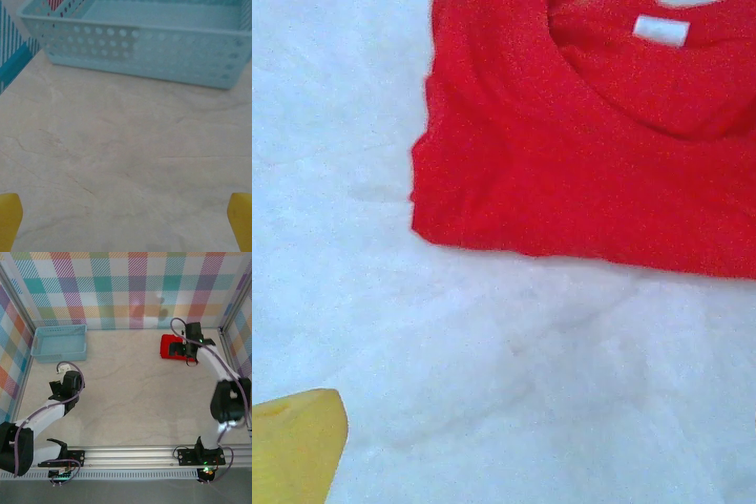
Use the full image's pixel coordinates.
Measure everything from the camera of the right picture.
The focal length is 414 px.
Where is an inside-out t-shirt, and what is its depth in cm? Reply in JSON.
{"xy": [633, 157], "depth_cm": 21.6}
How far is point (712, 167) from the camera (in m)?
0.215
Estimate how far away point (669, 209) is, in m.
0.218
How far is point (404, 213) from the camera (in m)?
0.259
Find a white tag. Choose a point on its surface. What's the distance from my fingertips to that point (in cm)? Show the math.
Where the fingertips would meet: pixel (550, 408), depth ≈ 9.3 cm
White tag: pixel (661, 30), depth ≈ 23.9 cm
Ahead = object depth − fingertip depth = 23.9 − 9.3 = 14.6 cm
Right of the fingertips ≈ 6.7 cm
Down from the fingertips ≈ -16.5 cm
Straight-line distance = √(ahead² + right² + down²) = √(14.6² + 6.7² + (-16.5)²) = 23.0 cm
